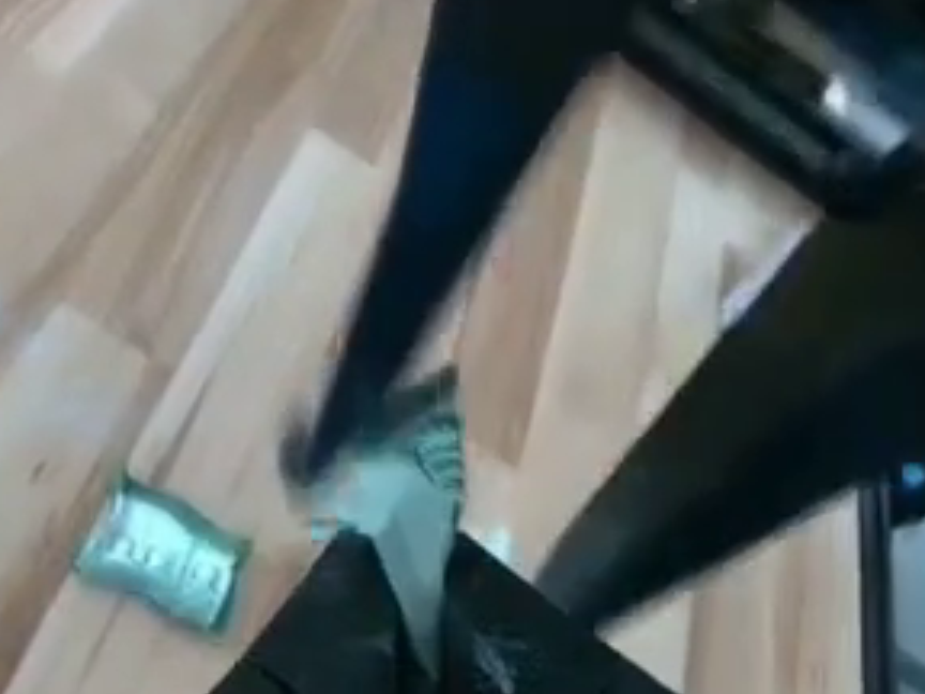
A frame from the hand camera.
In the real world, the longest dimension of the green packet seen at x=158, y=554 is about 4 centimetres.
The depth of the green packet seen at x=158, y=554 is 31 centimetres.
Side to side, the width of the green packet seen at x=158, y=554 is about 3 centimetres.
